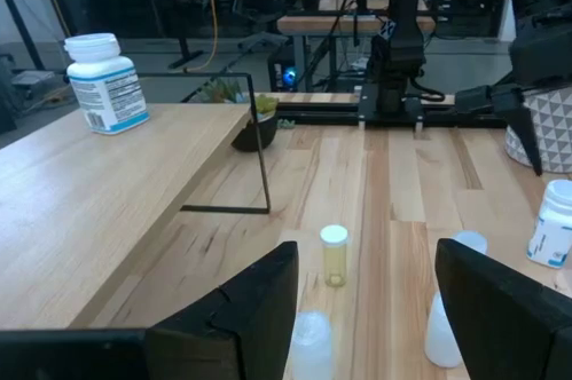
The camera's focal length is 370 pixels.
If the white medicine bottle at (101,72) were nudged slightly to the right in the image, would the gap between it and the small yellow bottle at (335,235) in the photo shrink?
yes
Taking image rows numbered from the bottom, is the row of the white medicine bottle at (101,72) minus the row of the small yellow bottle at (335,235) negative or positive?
positive
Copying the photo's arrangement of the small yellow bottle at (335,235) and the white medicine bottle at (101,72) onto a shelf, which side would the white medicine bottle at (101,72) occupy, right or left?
left
